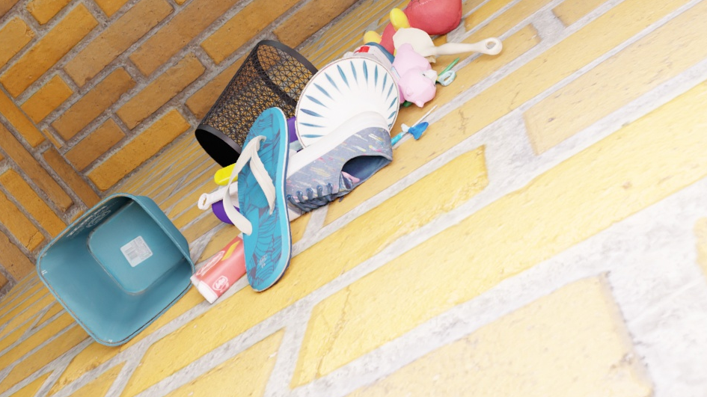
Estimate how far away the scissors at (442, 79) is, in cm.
113.0
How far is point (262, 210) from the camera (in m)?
0.905
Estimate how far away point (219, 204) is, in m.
1.218
